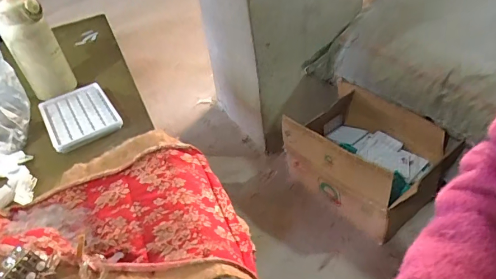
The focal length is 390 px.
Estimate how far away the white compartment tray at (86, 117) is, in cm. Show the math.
Endpoints: (47, 130), (113, 105)
Physical size ≈ 10.7 cm
Apparent size = sqrt((113 - 47)^2 + (130 - 105)^2) = 71 px
Distance from the camera = focal length * physical size / apparent size = 390 * 10.7 / 71 = 58.8 cm
